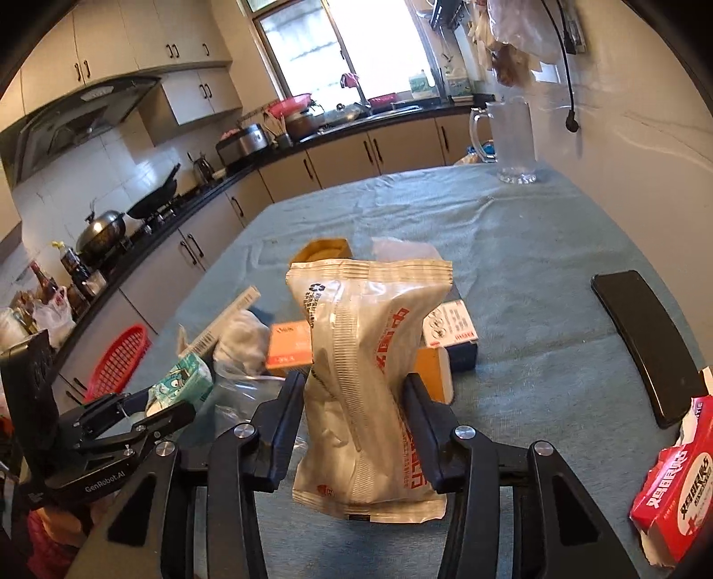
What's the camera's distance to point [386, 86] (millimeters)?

1422

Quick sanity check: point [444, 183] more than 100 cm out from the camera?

no

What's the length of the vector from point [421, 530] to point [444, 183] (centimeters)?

51.2

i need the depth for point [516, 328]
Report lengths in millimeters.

196

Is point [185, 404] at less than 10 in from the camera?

yes

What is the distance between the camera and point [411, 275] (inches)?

4.2

